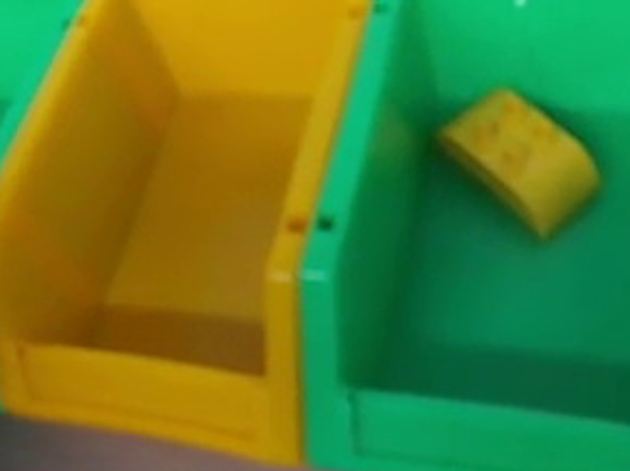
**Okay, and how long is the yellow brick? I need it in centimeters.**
Somewhere around 5.8 centimeters.

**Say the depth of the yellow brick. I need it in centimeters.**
Roughly 32.3 centimeters.

